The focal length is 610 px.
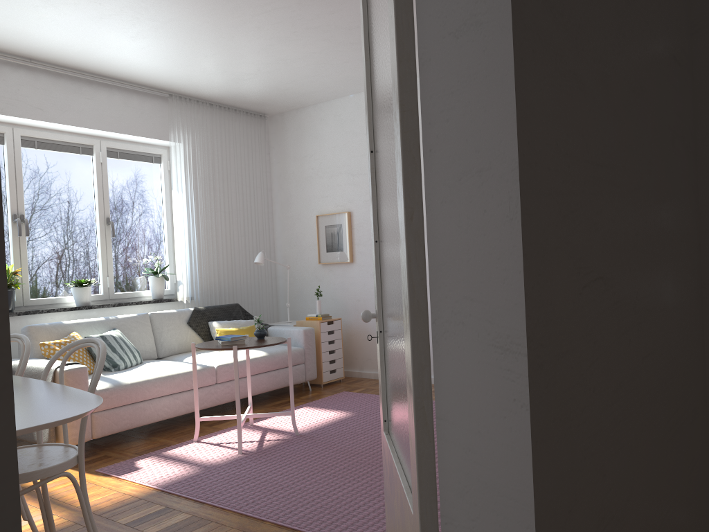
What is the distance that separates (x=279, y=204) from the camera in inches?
274

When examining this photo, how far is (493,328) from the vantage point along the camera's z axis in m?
0.59

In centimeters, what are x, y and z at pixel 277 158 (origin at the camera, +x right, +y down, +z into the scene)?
(-87, -134, 694)

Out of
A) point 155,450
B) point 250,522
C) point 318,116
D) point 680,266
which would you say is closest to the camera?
point 680,266

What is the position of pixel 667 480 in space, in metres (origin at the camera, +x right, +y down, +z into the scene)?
(0.54, 0.35, 1.06)

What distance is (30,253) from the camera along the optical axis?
509 centimetres

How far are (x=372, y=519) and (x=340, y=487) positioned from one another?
0.45 m

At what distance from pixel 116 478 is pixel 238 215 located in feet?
11.4

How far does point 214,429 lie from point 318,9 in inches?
121

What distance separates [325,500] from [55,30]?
12.0 ft

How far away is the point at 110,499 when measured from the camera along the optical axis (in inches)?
127

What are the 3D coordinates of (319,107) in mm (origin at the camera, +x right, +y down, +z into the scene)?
(-373, -1808, 6542)

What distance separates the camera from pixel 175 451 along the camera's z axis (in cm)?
399

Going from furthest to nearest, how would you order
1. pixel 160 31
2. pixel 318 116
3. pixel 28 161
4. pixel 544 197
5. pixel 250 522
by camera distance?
pixel 318 116 → pixel 28 161 → pixel 160 31 → pixel 250 522 → pixel 544 197

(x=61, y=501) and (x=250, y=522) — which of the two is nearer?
(x=250, y=522)

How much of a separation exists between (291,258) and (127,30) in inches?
122

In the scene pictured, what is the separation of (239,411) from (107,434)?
96 cm

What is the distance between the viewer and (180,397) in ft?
14.9

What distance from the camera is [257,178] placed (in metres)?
6.75

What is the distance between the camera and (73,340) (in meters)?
4.48

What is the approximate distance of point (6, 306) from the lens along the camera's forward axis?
20cm

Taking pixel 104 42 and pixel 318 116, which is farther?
pixel 318 116

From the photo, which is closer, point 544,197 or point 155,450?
point 544,197
